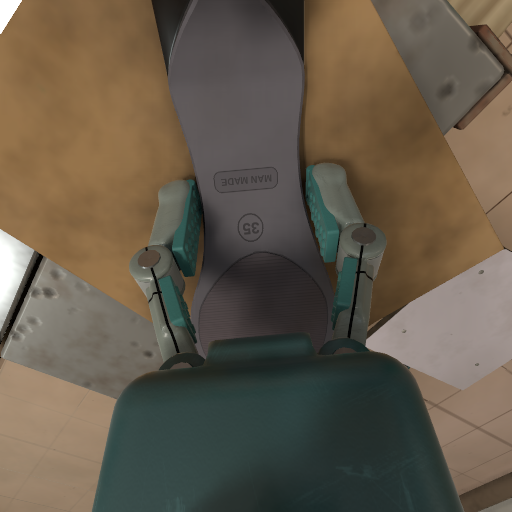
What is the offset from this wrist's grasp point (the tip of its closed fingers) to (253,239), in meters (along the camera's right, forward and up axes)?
(0.000, 0.002, -0.013)

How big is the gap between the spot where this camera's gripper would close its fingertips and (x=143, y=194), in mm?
46

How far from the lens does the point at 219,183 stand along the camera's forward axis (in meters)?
0.117

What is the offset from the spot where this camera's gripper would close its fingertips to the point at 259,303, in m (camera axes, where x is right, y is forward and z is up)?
(0.002, 0.011, -0.037)

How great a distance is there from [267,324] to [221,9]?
0.107 meters

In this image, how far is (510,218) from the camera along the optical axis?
38.75 inches

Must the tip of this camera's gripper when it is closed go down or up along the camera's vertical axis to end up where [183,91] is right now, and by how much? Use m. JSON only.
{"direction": "up", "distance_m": 0.035}

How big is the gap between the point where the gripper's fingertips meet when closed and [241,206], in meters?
0.004

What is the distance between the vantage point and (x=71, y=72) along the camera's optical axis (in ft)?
0.355

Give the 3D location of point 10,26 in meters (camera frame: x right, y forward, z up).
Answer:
(-0.076, 0.101, 0.071)

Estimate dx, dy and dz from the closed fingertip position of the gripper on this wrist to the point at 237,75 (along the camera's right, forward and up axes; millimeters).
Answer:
(-5, -14, 39)

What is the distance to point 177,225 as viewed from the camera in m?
0.104

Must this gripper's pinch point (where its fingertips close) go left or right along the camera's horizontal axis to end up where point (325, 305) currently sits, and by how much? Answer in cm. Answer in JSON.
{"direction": "right", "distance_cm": 2.9}

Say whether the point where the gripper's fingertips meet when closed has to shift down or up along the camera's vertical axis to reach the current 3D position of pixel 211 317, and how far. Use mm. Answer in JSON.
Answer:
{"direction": "down", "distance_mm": 44}

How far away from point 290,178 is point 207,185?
3.0 cm

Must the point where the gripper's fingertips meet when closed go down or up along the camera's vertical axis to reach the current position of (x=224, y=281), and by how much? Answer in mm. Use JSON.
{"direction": "down", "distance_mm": 28}

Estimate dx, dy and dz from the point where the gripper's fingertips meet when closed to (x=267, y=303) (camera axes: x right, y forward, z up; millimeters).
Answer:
(5, 11, -37)

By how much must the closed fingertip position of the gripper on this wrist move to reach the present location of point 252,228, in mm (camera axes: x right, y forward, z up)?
(0, 2, -9)

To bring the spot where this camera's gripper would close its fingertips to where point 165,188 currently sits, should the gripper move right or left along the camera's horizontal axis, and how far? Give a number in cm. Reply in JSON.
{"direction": "left", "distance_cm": 3.1}
